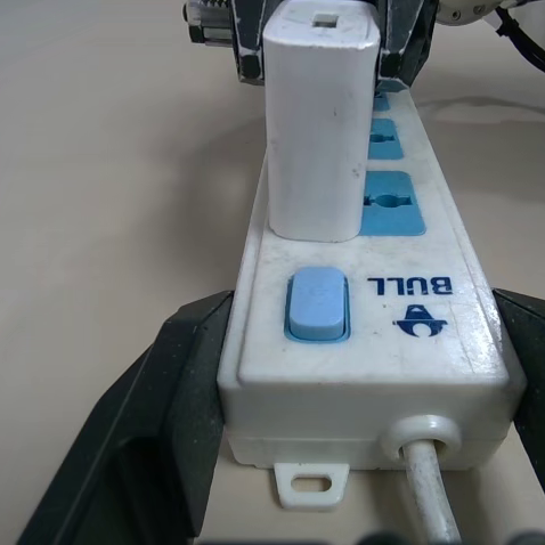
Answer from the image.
From the image, the width of the blue switch at [318, 306] is estimated at 12 mm.
Seen from the camera, the white charger at [315, 133] lies at a depth of 92 mm.
The Euclidean distance from the power strip at [408, 341] to the white charger at [315, 133] measures 46 mm.
